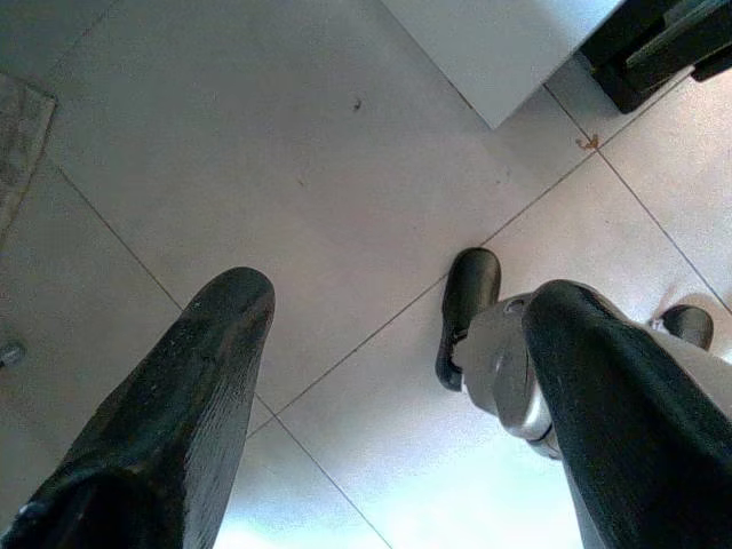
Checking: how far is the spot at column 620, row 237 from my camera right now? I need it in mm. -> 611mm or so.
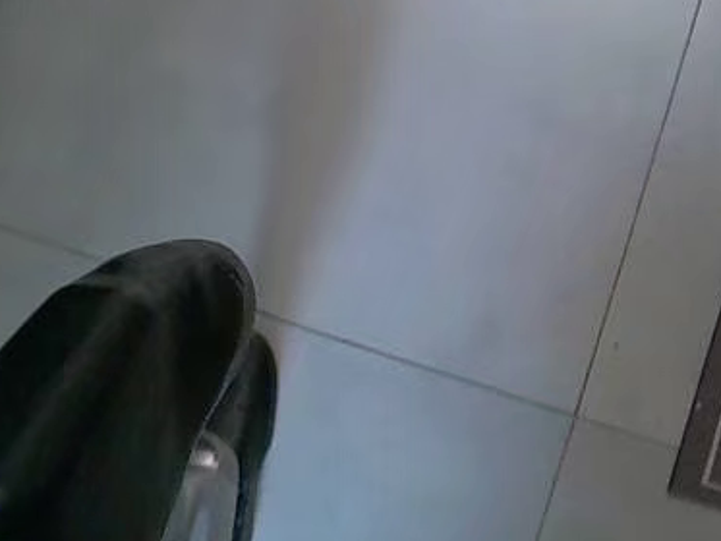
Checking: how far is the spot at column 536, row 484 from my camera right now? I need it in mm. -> 641mm or so.
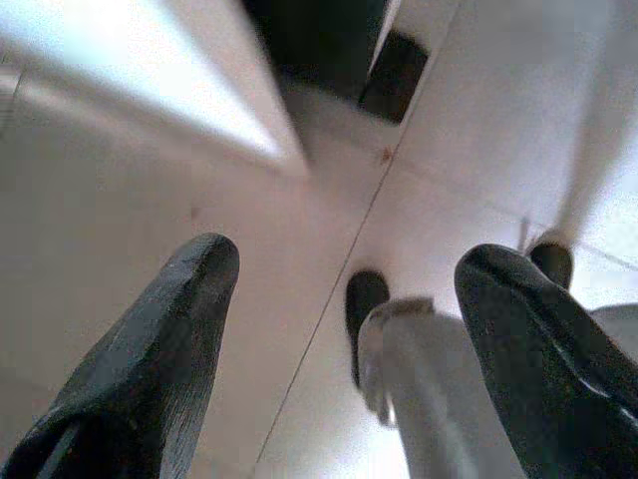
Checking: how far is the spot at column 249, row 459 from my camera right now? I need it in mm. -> 658mm or so.
